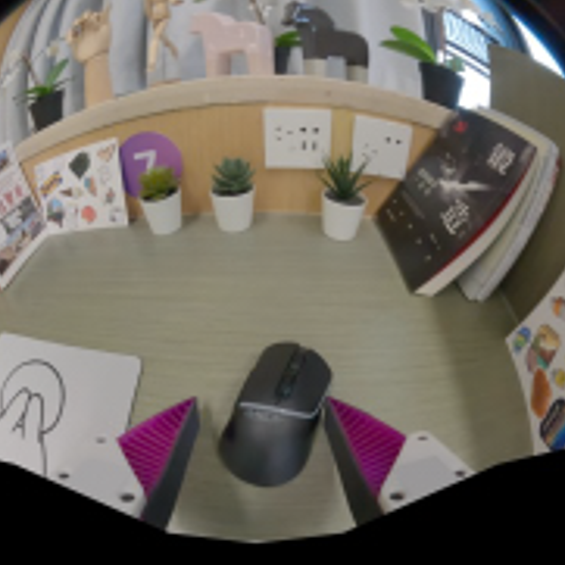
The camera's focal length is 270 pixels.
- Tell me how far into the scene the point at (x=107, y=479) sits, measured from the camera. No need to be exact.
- 6 cm
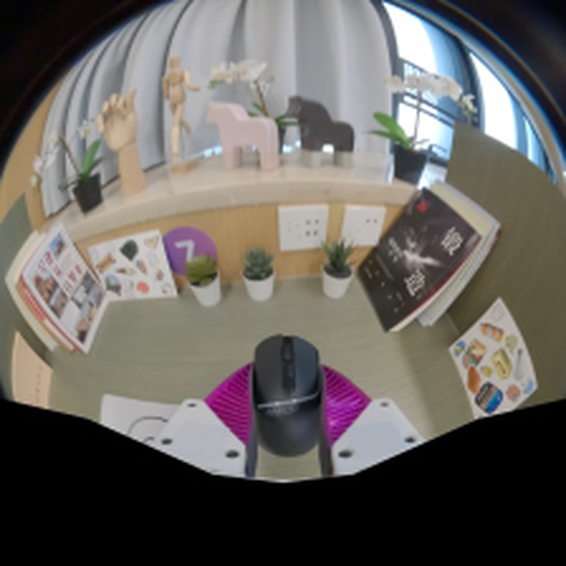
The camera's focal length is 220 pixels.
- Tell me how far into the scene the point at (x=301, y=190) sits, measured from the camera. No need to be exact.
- 34 cm
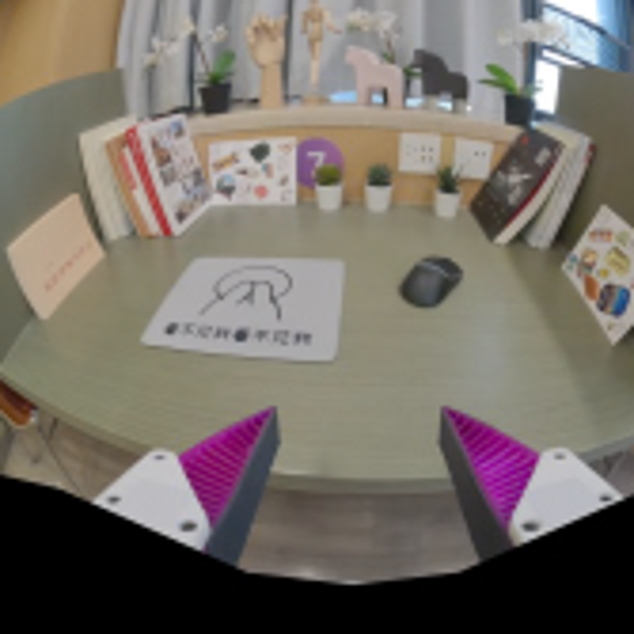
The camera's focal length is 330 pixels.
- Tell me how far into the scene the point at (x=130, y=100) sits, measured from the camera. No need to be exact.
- 81 cm
